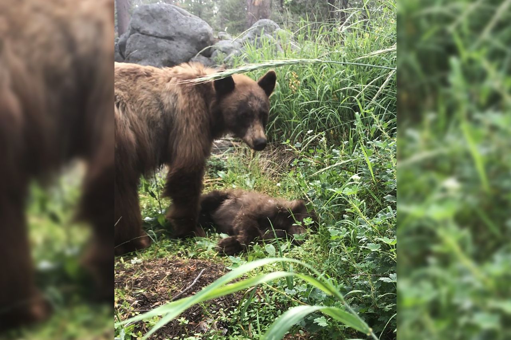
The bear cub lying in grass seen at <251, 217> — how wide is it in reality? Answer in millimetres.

about 242 millimetres

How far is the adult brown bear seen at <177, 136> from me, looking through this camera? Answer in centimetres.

about 258.4 centimetres

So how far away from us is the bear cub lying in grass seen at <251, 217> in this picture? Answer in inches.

about 92.0 inches

